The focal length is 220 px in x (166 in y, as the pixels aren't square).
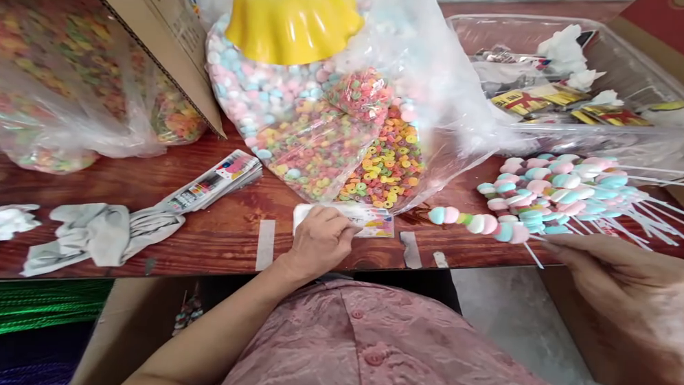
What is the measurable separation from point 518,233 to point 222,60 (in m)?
0.59

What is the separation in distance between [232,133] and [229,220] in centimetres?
25.4

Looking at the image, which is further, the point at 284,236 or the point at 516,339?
the point at 516,339

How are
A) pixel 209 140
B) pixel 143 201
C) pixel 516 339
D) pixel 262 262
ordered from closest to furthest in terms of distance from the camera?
pixel 262 262, pixel 143 201, pixel 209 140, pixel 516 339

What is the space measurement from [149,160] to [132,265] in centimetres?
25.6

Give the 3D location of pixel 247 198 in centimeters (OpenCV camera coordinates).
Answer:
(-17.0, 1.5, 37.5)

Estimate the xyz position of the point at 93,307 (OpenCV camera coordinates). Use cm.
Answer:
(-82.7, 50.4, 66.5)

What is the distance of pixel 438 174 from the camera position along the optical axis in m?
0.35

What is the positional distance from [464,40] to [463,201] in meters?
0.52

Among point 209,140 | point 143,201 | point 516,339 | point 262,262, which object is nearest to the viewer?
point 262,262

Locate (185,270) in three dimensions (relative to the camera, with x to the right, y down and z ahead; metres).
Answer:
(-0.238, 0.157, 0.312)

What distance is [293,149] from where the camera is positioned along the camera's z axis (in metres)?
0.39

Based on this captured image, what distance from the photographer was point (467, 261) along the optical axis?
34.4 centimetres

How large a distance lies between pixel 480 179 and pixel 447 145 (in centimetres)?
15.4

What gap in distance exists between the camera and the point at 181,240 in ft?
1.09

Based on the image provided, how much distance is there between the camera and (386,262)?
13.20 inches

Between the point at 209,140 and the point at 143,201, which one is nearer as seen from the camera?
the point at 143,201

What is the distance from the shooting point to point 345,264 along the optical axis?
327 mm

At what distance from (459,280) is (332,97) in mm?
999

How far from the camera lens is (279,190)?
38.7cm

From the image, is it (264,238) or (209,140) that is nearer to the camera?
(264,238)

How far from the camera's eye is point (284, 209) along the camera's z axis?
0.37 meters

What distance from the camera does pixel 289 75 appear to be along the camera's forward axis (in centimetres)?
42.8
